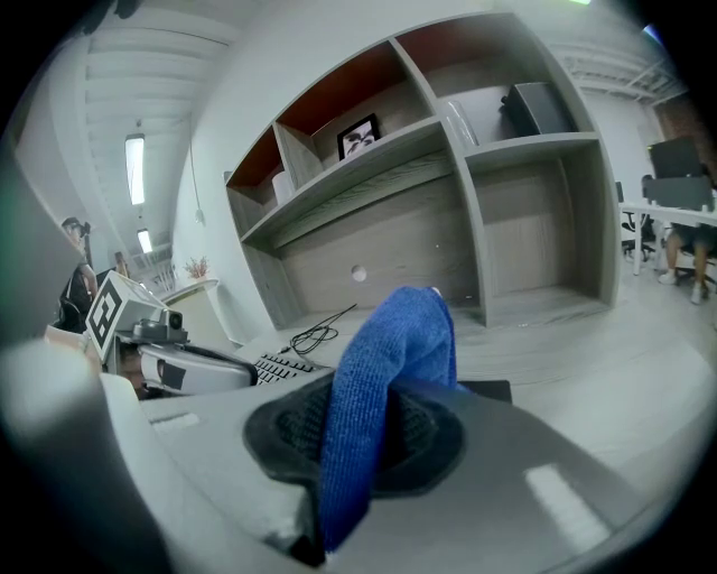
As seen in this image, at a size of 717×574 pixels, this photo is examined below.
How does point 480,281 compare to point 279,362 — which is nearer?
point 480,281

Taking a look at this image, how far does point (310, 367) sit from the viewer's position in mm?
258

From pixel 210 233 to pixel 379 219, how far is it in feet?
4.703

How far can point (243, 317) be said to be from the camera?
1187mm

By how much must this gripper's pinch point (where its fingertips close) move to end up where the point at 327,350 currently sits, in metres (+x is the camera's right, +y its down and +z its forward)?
(-0.064, 0.088, 0.245)

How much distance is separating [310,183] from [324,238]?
0.688ft

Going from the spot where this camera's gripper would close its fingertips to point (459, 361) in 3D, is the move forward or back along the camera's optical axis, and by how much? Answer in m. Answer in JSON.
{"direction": "forward", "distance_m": 0.100}

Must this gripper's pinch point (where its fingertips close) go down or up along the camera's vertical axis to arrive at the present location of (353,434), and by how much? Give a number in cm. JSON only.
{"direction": "down", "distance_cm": 1.9}

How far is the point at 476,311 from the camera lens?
0.995 feet

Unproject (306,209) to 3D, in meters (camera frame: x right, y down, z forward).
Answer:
(-0.151, -0.216, 0.439)

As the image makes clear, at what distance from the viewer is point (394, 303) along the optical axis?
9.9 centimetres

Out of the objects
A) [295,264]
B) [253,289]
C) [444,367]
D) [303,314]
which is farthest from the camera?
[253,289]

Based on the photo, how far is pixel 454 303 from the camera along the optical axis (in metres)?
0.363

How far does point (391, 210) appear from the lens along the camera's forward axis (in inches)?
15.17

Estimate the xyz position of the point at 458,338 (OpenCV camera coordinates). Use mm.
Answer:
(165, 87, 254)

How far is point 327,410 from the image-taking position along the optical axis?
76mm

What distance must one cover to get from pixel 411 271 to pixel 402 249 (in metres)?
0.061

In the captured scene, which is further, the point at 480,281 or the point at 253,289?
the point at 253,289

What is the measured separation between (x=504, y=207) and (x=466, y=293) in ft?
0.684

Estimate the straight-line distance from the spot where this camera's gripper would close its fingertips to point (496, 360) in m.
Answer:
0.209

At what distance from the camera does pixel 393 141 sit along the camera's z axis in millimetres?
219

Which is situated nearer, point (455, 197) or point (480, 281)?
point (480, 281)

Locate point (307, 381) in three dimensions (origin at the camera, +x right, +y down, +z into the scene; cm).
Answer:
(-2.8, 5.1, 8.1)

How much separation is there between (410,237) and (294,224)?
1.201ft

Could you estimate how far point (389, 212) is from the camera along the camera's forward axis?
0.390 meters

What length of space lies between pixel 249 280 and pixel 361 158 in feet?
3.223

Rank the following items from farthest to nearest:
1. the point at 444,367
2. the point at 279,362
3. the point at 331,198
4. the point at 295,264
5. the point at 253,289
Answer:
1. the point at 253,289
2. the point at 295,264
3. the point at 331,198
4. the point at 279,362
5. the point at 444,367
